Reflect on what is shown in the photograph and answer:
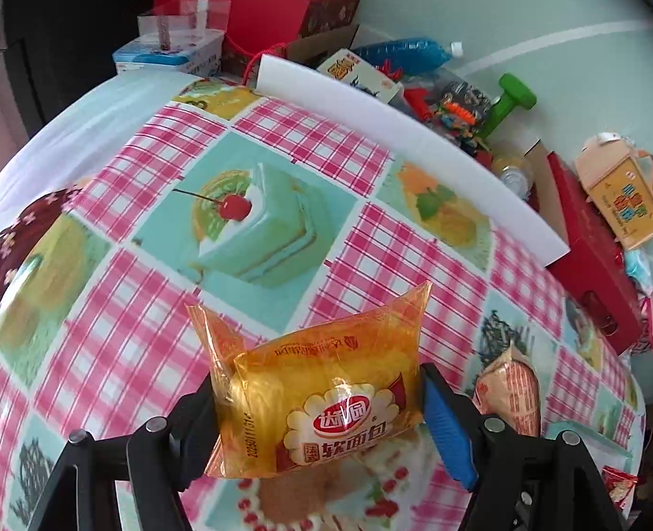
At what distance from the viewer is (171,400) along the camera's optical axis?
0.126 m

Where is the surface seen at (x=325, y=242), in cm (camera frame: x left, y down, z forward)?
(0.0, -1.5, 19.2)

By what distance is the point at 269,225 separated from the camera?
0.608 feet

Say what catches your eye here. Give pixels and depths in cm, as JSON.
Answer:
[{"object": "tablecloth", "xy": [143, 296], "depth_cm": 14.5}, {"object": "yellow bread pack", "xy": [323, 401], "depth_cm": 8.6}]

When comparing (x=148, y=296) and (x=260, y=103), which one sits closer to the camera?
(x=148, y=296)

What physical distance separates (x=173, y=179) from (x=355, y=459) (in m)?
0.214

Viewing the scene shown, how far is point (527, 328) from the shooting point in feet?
0.713

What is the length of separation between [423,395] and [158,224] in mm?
176

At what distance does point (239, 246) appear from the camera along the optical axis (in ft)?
0.571

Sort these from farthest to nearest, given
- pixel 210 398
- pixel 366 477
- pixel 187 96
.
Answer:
1. pixel 187 96
2. pixel 366 477
3. pixel 210 398

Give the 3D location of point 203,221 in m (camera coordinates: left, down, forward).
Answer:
(0.078, -0.029, 0.173)

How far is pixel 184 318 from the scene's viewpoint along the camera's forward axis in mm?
148

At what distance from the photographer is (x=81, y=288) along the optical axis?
133mm

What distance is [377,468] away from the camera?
0.140 m

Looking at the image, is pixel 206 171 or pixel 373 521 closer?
pixel 373 521

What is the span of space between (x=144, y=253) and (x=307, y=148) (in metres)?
0.142

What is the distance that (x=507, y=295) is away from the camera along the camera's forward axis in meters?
0.222

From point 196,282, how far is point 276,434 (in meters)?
0.107
